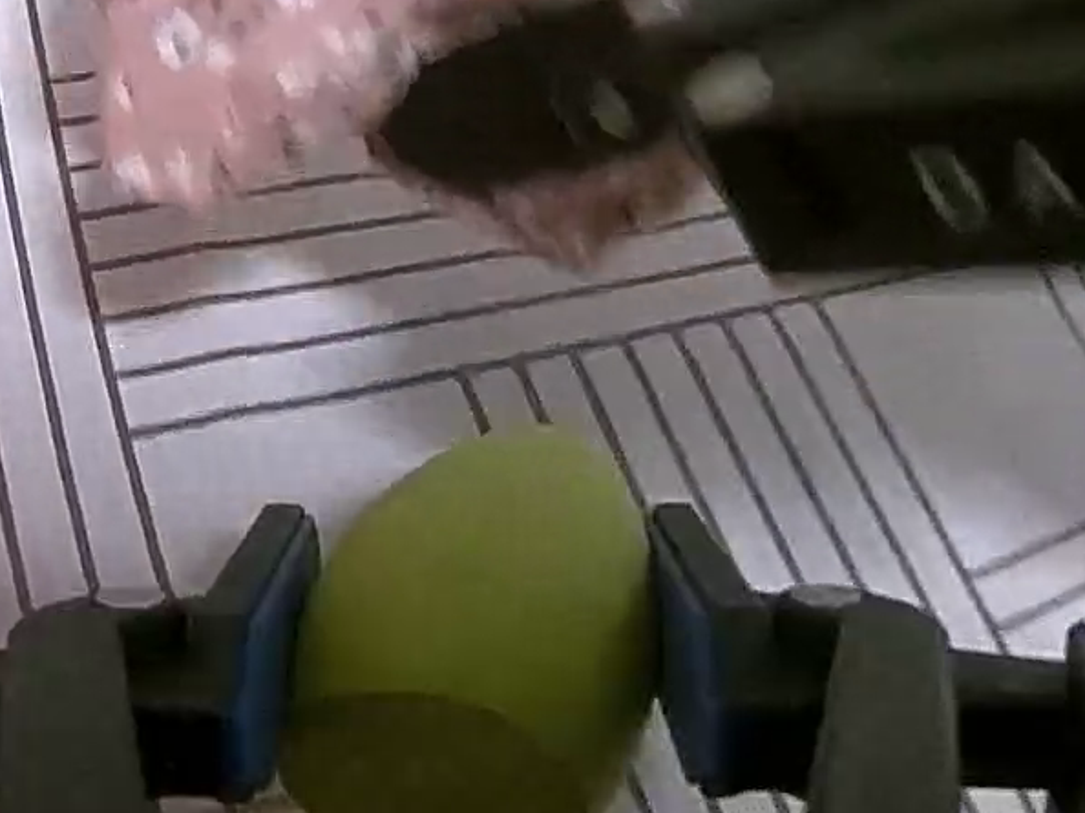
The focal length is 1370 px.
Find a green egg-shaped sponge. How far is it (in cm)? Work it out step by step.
Location: (475, 638)
Edges: (303, 621), (653, 679)
Apparent span = sqrt((653 - 303)^2 + (679 - 621)^2) = 355 px
Physical span ≈ 3.5 cm
Depth = focal length * physical span / apparent span = 1370 * 3.5 / 355 = 13.5 cm
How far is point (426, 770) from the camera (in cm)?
12.5
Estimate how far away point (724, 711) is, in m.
0.10
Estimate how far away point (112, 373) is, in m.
0.21
